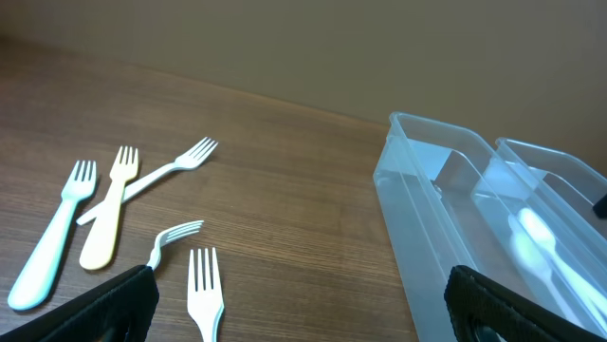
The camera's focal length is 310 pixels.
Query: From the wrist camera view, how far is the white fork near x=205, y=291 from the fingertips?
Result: 0.18 m.
